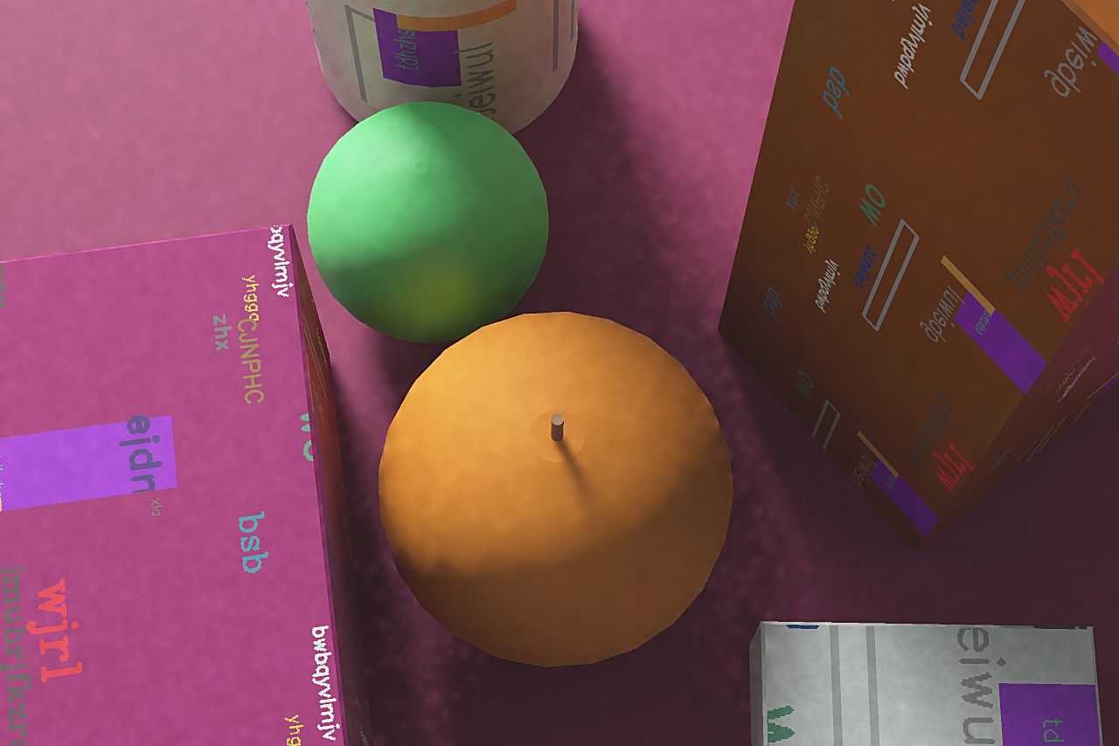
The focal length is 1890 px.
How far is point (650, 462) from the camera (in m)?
0.38
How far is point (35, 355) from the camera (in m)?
0.38
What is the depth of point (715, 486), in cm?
39.6
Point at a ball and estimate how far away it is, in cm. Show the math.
Location: (427, 222)
Opposite edges: (319, 274), (535, 169)
Span in pixels = √((535 - 319)² + (274 - 169)²) = 240 px
Real span ≈ 5.5 cm
Depth = focal length × real span / span in pixels = 1890 × 5.5 / 240 = 43.3 cm
